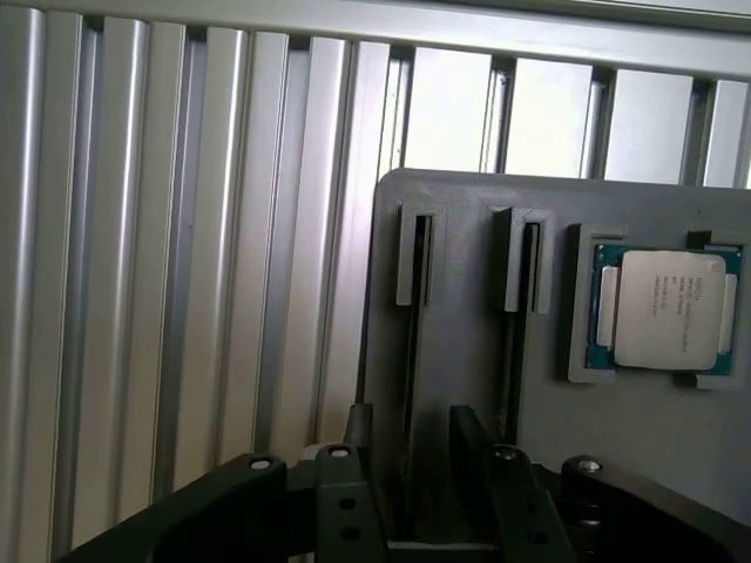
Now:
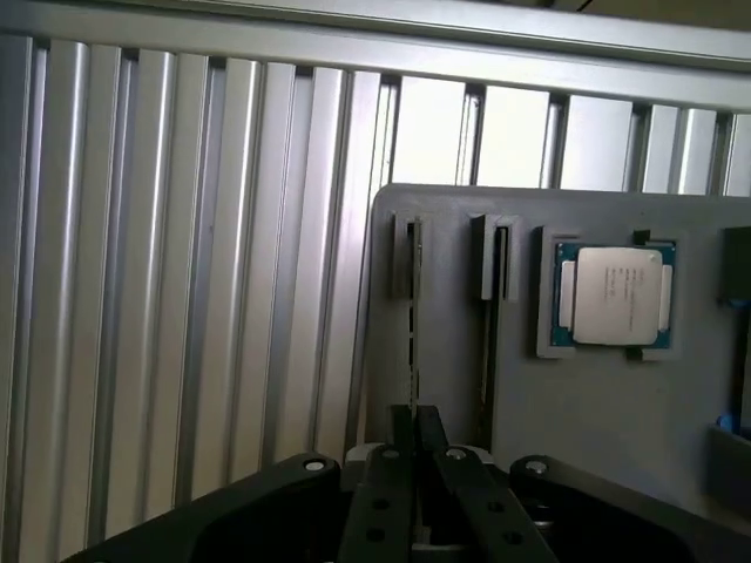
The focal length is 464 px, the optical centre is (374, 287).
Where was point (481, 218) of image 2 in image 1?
[507, 212]
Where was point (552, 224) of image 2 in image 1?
[590, 222]
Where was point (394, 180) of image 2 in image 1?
[404, 167]
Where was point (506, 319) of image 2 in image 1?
[532, 335]
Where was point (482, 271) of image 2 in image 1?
[507, 278]
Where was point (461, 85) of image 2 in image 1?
[487, 57]
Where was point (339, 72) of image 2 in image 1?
[341, 42]
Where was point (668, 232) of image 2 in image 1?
[732, 235]
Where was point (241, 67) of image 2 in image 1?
[224, 37]
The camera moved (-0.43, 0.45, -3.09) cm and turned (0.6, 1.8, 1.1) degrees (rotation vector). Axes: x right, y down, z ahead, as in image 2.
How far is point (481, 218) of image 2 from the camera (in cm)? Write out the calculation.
Same point in image 1: (507, 212)
Lens distortion: small
Without the rotation = (507, 212) rotated by (-0.6, -1.8, -1.1) degrees = (490, 215)
Shift in x = 490 − 481 = 9 px, too small to triangulate
Depth ≈ 19.4 cm
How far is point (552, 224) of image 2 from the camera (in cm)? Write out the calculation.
Same point in image 1: (590, 222)
Lens distortion: small
Without the rotation = (590, 222) rotated by (-0.6, -1.8, -1.1) degrees = (571, 224)
Shift in x = 571 − 552 = 19 px
Pixels from centre = 571 − 374 = 197 px
Depth = (focal length × move right − pixels from centre × move ahead) / shift = (464 × (-0.43) − 197 × (-3.09)) / 19 = (-199.52 − (-608.73)) / 19 = 409.21 / 19 = 21.5 cm
